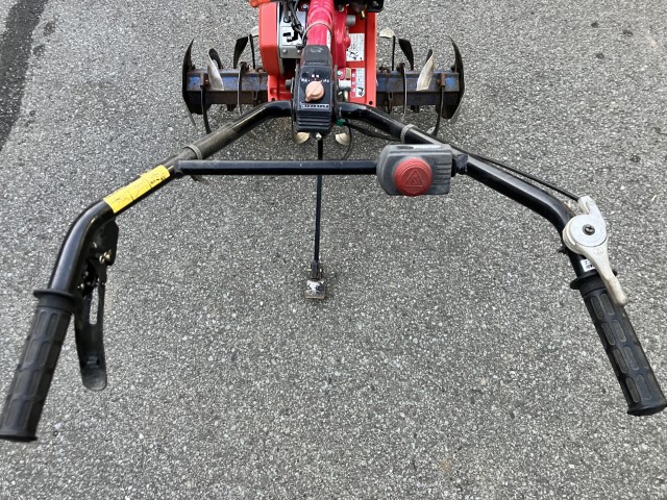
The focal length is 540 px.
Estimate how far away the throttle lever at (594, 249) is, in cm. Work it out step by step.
Opposite edges: (585, 195), (616, 304)
Real size: about 12.2 cm
Size in pixels = sqrt((616 - 585)^2 + (304 - 195)^2) = 113 px
Distance from the camera = focal length * real size / size in pixels = 540 * 12.2 / 113 = 58.3 cm
